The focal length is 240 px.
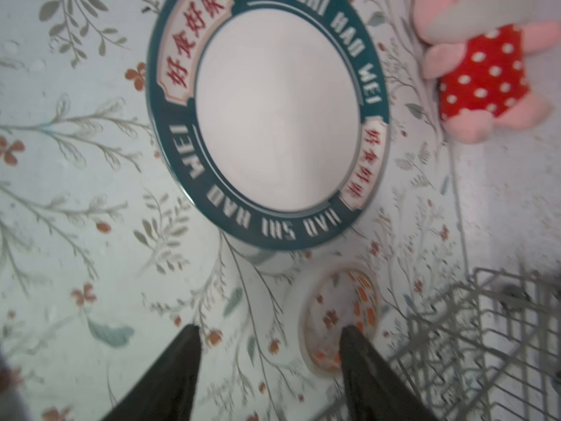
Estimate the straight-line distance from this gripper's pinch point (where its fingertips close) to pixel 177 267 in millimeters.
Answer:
95

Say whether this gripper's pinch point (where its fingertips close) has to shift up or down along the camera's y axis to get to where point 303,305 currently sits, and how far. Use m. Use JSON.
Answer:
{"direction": "down", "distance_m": 0.020}

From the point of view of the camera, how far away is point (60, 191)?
0.130 metres

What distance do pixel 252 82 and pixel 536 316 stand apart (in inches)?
17.33

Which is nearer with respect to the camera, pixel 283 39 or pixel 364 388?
pixel 364 388

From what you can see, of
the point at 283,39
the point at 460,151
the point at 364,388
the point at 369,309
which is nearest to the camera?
the point at 364,388

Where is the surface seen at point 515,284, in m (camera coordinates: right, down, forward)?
(0.315, 0.092, 0.330)

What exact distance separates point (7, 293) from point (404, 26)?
1.283 feet

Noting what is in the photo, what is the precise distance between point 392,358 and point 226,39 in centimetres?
32.7

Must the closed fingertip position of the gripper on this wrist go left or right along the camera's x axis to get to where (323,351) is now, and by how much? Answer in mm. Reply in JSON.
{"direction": "right", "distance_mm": 42}

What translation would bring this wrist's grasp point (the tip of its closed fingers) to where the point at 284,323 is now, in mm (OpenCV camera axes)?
(8, 41, 108)

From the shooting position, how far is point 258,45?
0.174 meters

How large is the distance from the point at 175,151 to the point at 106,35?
81 mm

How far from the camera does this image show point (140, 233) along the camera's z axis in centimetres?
15.0

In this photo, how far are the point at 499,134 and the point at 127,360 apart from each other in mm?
444

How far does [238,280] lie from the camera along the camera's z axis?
0.183 m

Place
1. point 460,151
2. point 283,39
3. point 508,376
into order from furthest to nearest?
1. point 508,376
2. point 460,151
3. point 283,39

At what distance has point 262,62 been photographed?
0.179 meters

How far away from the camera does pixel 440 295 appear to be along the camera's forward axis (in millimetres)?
309

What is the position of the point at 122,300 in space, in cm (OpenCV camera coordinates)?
(-10.1, 5.4, 14.7)

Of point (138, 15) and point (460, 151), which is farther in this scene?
point (460, 151)

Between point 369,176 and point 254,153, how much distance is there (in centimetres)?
9.9

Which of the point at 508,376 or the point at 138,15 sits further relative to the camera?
the point at 508,376

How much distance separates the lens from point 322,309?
22.2 centimetres

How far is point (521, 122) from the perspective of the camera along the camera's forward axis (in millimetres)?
256

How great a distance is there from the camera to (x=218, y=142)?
162 millimetres

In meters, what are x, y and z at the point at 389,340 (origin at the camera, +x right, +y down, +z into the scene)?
(0.119, 0.134, 0.267)
